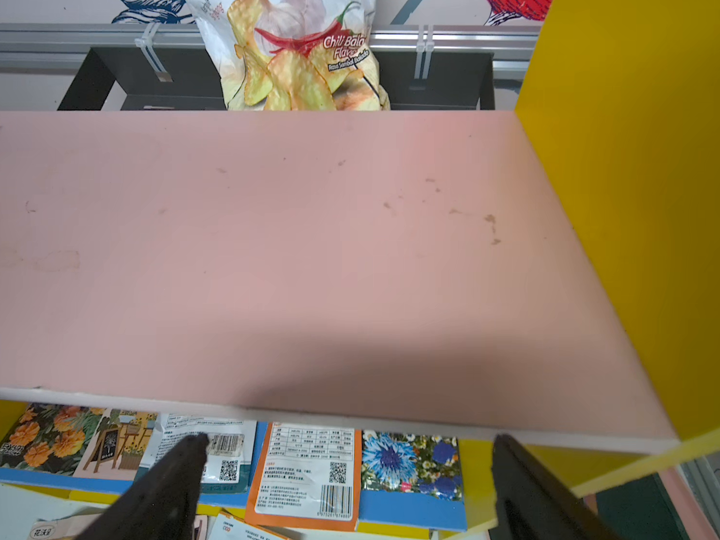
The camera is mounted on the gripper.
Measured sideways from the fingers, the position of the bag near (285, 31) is 4.6 centimetres left.
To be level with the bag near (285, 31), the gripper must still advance 22.8 centimetres.
